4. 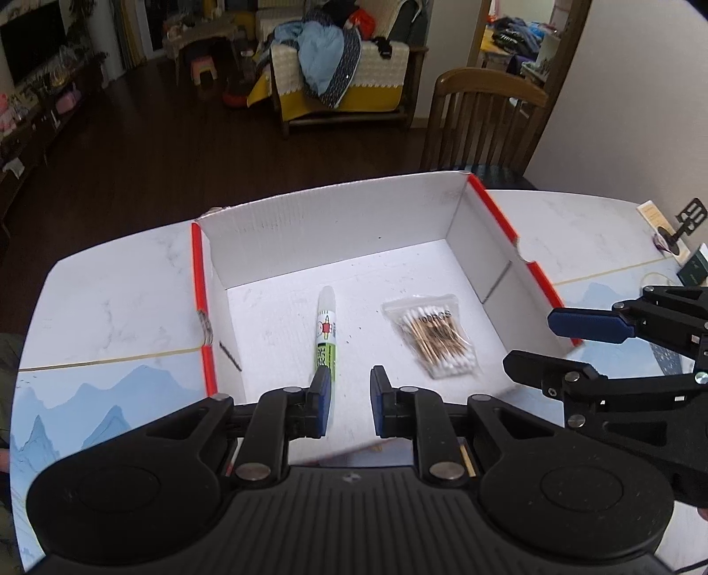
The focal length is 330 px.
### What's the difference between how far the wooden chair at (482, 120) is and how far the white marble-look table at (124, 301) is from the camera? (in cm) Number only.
60.0

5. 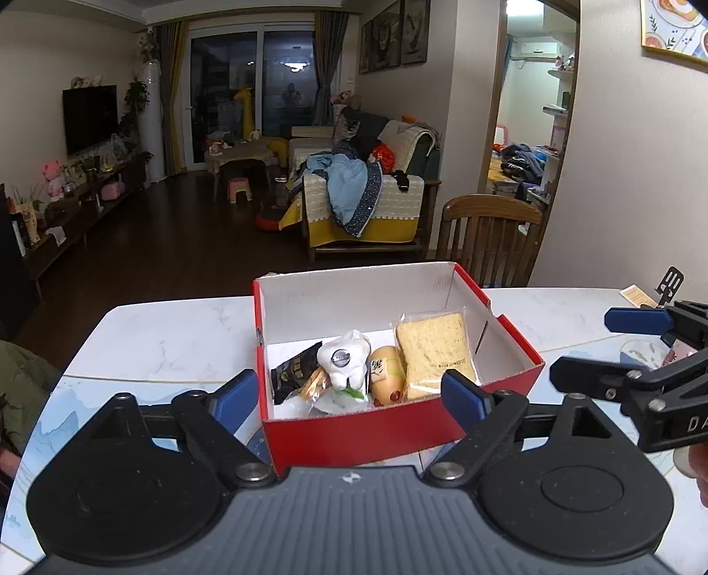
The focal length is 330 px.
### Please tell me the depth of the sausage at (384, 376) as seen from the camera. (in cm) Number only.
36.2

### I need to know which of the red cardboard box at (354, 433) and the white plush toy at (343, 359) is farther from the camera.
white plush toy

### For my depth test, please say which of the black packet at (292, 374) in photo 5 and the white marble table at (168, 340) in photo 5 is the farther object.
white marble table

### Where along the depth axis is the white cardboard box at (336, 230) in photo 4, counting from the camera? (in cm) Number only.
33.6

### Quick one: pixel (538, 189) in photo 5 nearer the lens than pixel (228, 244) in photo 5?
No.

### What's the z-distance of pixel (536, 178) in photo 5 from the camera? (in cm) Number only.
292.4

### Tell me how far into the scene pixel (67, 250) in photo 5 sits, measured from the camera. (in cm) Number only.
216.9

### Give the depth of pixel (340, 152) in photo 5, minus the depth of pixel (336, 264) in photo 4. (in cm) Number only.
164.0

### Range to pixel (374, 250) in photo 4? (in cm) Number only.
38.3

